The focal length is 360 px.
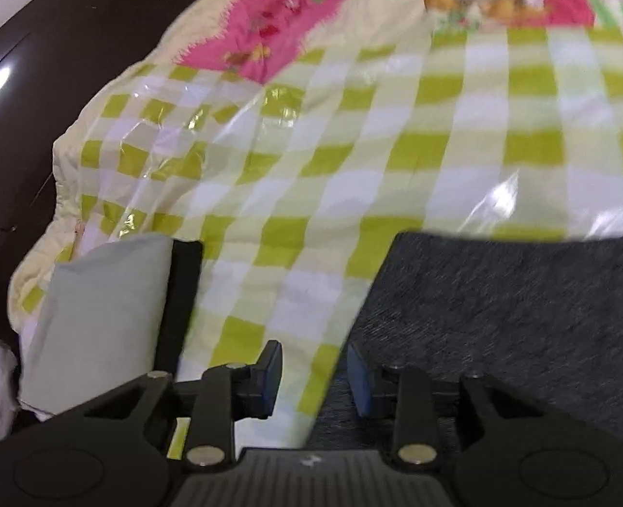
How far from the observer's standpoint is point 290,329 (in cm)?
29.2

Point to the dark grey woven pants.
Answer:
[534, 327]

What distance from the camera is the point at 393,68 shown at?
428mm

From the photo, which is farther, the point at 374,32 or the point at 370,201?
the point at 374,32

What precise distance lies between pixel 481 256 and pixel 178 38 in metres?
0.818

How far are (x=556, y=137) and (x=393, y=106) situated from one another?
19.7 centimetres

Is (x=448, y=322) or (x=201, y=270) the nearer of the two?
(x=448, y=322)

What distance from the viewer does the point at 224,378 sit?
0.286ft

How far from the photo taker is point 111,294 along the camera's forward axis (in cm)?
35.0

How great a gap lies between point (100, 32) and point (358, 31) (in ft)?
2.281

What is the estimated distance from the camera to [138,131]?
583 millimetres

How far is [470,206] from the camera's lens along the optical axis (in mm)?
255

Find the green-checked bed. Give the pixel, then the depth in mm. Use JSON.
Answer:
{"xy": [413, 157], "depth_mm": 320}

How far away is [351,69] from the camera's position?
0.464 m

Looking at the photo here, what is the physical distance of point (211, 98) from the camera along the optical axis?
1.929 feet

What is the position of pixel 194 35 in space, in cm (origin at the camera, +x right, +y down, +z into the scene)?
(-26.9, -50.4, 69.0)

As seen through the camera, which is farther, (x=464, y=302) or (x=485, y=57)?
(x=485, y=57)

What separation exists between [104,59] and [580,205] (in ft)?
3.343

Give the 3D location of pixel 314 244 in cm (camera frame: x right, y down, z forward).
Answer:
(0.3, -0.8, 32.5)
